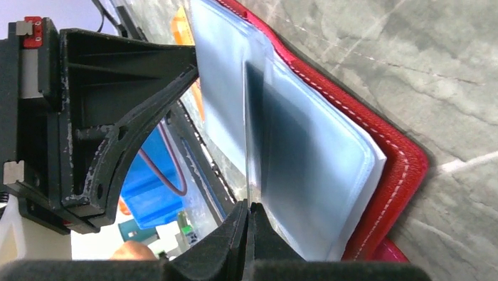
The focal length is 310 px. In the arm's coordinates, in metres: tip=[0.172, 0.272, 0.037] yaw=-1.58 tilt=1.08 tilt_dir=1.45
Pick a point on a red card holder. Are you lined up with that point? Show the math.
Red card holder: pixel (405, 167)
Spot straight below the gripper: (278, 196)
Error right in the picture: about 0.050 m
Error up in the picture: about 0.058 m
Picture right, in the arm's axes = (cos(yaw), sin(yaw)) = (cos(-1.58), sin(-1.58)) = (-0.009, -1.000)
Picture up, in the arm's axes = (-sin(yaw), cos(yaw)) = (1.000, -0.009)
Move = error right * picture right + error up * picture up = 0.050 * (-0.009, -1.000) + 0.058 * (1.000, -0.009) = (0.058, -0.051) m
New position = tip + move = (0.172, 0.272) + (0.058, -0.051) = (0.230, 0.221) m
Distance to move = sqrt(0.058^2 + (-0.051)^2) = 0.077 m
Lined up (within 0.02 m)? 0.077 >= 0.02, so no
